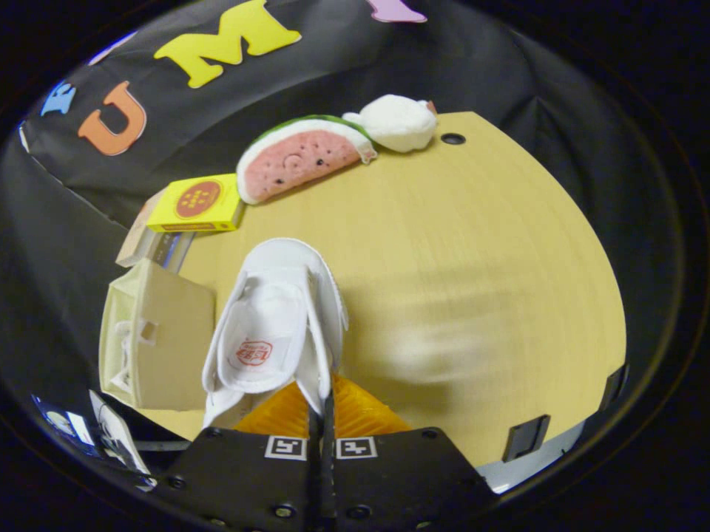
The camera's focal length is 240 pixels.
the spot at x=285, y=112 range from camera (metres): 0.524
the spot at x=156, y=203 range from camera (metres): 0.511
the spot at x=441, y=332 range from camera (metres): 0.266
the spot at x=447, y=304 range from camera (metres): 0.282
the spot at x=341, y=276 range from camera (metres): 0.345
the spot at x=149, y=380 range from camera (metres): 0.182
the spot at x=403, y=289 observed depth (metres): 0.309
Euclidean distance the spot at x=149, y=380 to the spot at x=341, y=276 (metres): 0.331
